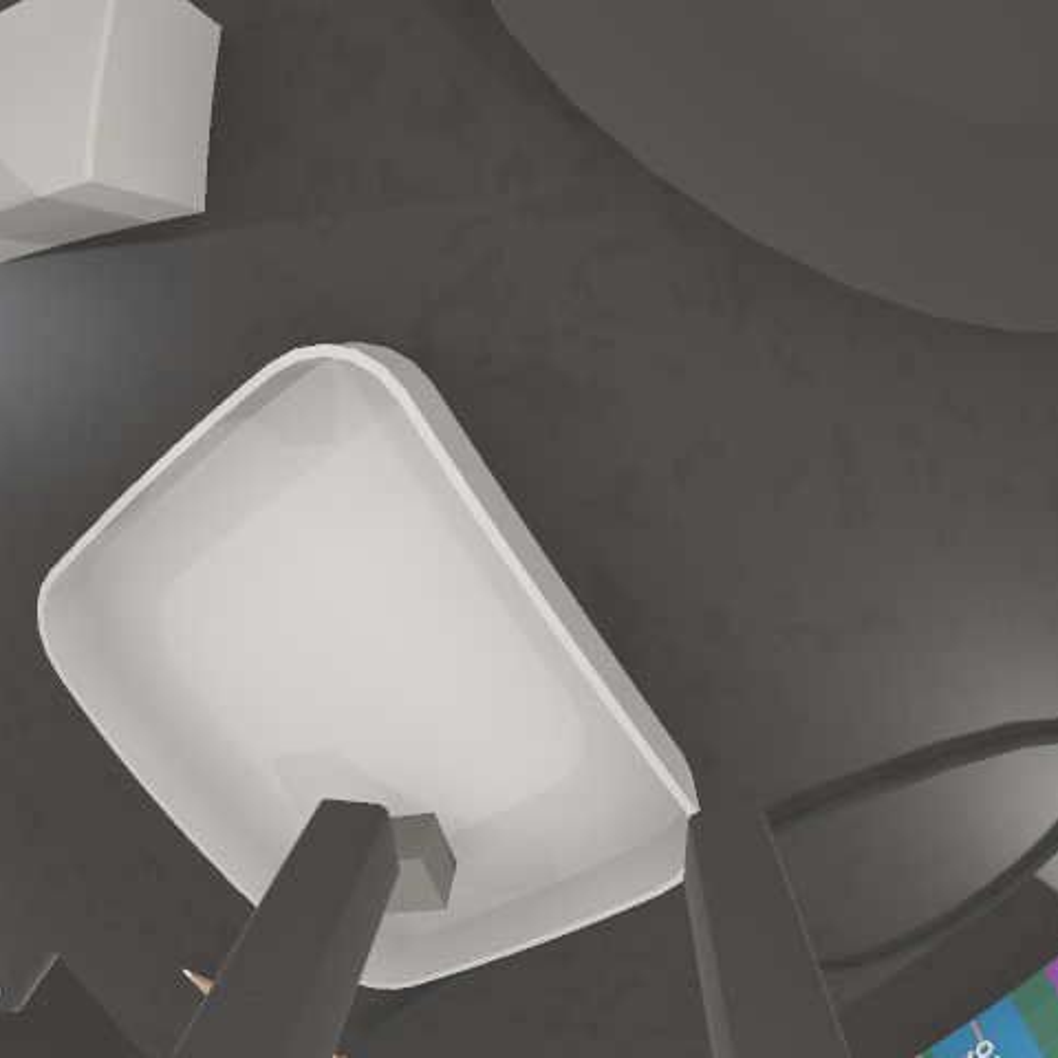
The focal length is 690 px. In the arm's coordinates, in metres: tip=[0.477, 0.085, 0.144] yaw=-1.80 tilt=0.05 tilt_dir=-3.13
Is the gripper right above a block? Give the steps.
Block: pixel (422, 865)
Going straight down, the gripper lands at: (553, 683)
Error right in the image ≈ -0.034 m
Error up in the image ≈ -0.043 m
Image right, in the arm's axes = (cos(yaw), sin(yaw)) = (cos(-1.80), sin(-1.80)) = (-0.227, -0.974)
Image up, in the arm's axes = (-sin(yaw), cos(yaw)) = (0.974, -0.227)
Move = error right · image right + error up · image up = -0.034 · (-0.227, -0.974) + (-0.043) · (0.974, -0.227) = (-0.034, 0.043) m
Target = tip + move = (0.477, 0.085) + (-0.034, 0.043) = (0.443, 0.128) m
Distance to move = √((-0.034)² + 0.043²) = 0.055 m
Lined up (within 0.02 m)? 0.055 ≥ 0.02, so no
